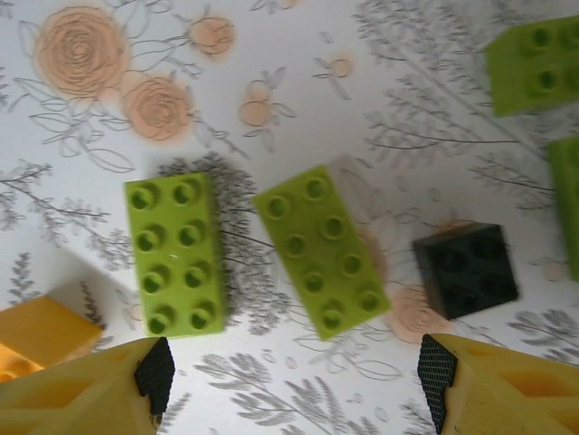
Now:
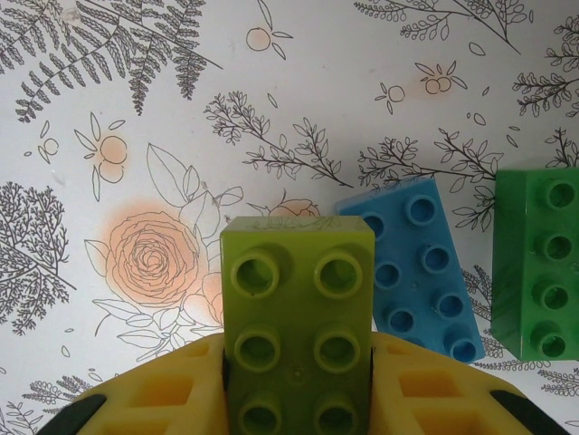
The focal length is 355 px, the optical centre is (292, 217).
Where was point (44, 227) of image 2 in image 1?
out of view
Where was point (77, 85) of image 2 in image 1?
out of view
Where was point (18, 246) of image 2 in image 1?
out of view
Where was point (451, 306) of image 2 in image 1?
moved
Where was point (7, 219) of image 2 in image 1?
out of view
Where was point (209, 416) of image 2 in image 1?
on the gripper
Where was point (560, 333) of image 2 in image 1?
moved
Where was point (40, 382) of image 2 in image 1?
out of view
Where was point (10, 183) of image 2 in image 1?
out of view
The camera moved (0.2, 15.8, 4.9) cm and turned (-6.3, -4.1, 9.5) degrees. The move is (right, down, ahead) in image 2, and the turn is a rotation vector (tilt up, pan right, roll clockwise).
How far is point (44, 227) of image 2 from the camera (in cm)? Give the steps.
In image 1: out of view, so can't triangulate
Depth by eye ≈ 13.7 cm
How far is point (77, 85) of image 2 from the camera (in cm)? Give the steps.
In image 1: out of view, so can't triangulate
Depth by eye ≈ 12.9 cm
